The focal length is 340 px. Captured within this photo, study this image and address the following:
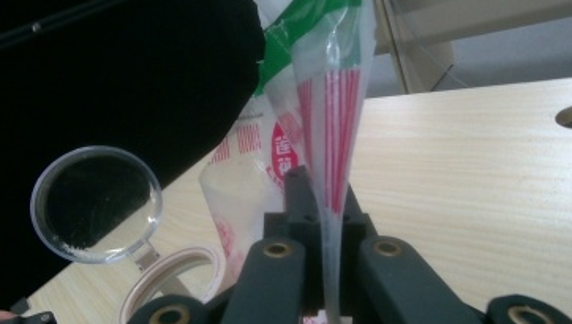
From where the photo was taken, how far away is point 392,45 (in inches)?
63.85

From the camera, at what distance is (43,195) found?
21.6 centimetres

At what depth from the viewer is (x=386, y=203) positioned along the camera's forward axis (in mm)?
334

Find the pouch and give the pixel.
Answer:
(331, 98)

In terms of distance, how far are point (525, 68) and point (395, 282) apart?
1.93 m

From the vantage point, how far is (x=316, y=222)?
81 mm

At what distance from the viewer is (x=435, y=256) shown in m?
0.26

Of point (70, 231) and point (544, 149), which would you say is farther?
point (544, 149)

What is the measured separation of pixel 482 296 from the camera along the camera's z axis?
0.729ft

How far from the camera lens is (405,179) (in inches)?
13.89

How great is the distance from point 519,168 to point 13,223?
1.28m

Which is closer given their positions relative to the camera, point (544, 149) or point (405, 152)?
point (544, 149)

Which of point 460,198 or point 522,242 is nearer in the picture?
point 522,242

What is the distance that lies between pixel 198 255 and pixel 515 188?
259 millimetres

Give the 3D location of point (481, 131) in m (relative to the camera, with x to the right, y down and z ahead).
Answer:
(0.207, -0.032, 0.367)

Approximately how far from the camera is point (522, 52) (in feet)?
5.68

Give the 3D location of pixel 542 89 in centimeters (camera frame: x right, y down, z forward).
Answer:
(28.7, -8.1, 38.8)

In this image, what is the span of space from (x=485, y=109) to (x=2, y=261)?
51.61 inches
